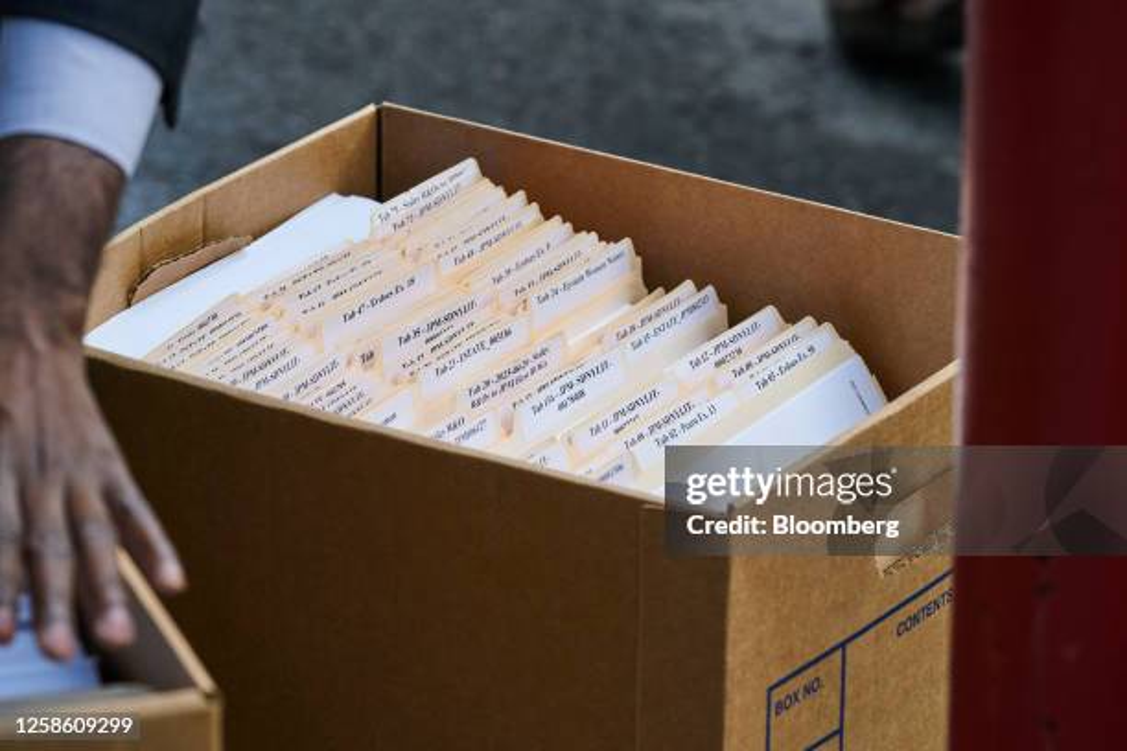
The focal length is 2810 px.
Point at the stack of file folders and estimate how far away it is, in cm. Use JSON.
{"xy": [503, 335], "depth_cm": 120.5}
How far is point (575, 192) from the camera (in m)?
1.348
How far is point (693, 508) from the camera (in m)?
1.012
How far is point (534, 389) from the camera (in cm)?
116.9
